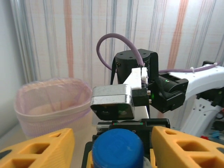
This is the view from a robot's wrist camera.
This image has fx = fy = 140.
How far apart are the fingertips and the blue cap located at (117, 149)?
My estimate: 11 mm.
